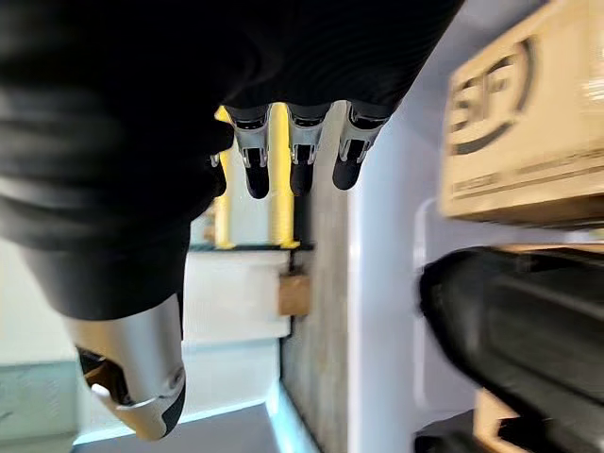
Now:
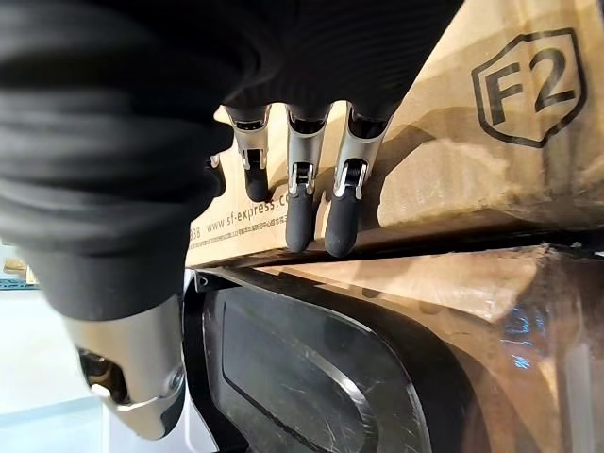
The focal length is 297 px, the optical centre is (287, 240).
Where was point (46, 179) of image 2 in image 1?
on the gripper
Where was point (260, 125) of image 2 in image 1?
on the gripper
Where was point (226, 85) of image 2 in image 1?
on the gripper
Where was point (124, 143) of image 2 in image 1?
on the gripper
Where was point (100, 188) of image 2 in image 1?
on the gripper
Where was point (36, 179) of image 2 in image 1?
on the gripper
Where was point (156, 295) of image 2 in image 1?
on the gripper
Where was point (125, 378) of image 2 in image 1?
on the gripper
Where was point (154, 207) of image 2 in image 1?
on the gripper
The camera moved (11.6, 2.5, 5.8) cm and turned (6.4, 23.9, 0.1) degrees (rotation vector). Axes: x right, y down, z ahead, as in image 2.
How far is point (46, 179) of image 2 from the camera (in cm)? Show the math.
Same point in image 1: it moves with the camera, so can't triangulate
Depth by eye ≈ 4.7 cm
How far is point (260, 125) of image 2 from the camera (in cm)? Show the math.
Same point in image 1: it moves with the camera, so can't triangulate
Depth by eye ≈ 13.2 cm
